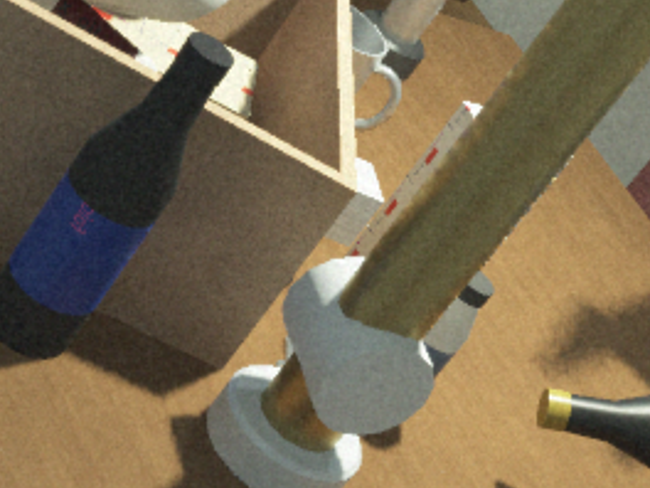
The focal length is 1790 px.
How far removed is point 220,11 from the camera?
1506mm

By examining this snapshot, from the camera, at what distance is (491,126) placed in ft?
3.452

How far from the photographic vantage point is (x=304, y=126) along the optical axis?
51.47 inches

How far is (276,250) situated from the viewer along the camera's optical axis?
1.194 meters

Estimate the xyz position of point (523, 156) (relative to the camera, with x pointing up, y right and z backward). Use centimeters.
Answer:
(5.2, 11.6, -104.6)

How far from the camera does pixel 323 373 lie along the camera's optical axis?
1.109 m

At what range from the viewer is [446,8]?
9.679 feet

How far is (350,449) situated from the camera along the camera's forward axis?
119.6cm

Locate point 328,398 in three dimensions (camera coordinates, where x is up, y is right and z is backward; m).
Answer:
(-0.096, 0.002, -1.119)

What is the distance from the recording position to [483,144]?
105.5 cm

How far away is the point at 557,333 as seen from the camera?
1.584 meters
